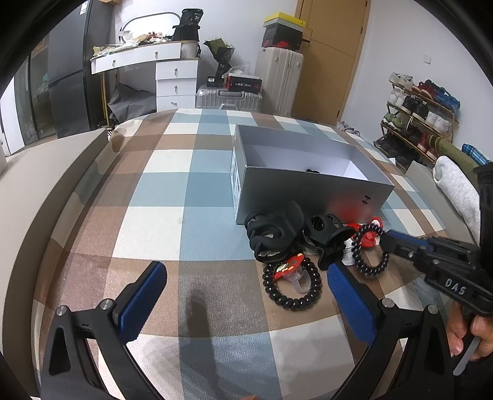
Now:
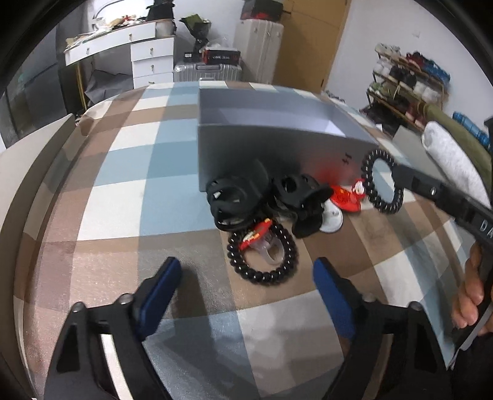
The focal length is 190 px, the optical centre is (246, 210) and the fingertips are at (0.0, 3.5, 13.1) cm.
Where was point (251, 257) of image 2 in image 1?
[283, 286]
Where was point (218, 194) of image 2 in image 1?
[257, 230]
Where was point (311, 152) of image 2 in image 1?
[336, 194]
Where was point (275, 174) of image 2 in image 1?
[306, 214]
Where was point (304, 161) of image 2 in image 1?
[329, 201]
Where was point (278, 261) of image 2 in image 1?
[305, 290]
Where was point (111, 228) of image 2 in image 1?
[150, 250]
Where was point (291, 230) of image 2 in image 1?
[317, 263]
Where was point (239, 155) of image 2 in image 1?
[277, 195]
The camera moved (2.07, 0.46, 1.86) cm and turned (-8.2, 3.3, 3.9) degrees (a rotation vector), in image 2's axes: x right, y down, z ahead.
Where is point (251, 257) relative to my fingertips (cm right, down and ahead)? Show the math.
Match in image 1: (283, 286)
Lens distortion: too large to triangulate
Estimated depth ~ 13.3 cm
Right of the camera = (x - centre x) * depth / focal length = (251 - 246) * 13.3 / 190 = 0.3 cm
Down from the camera = (y - centre y) * depth / focal length = (257 - 210) * 13.3 / 190 = 3.3 cm
From the fingertips = (right, down, depth) - fingertips = (0.3, 3.3, 13.3) - (0.0, 3.5, 13.1) = (0.3, -0.2, 0.2) cm
Is that point where the fingertips would close? yes
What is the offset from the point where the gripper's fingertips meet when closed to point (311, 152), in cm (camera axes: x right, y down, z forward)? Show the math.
Match in image 1: (336, 194)
Lens distortion: too large to triangulate
Estimated depth ~ 14.4 cm
Right of the camera ~ 5.3 cm
Down from the camera ~ -4.8 cm
From the fingertips = (right, down, depth) - fingertips = (5.3, -4.8, 14.4) - (0.0, 3.5, 13.1) = (5.3, -8.3, 1.3) cm
Is that point where the fingertips would close? no
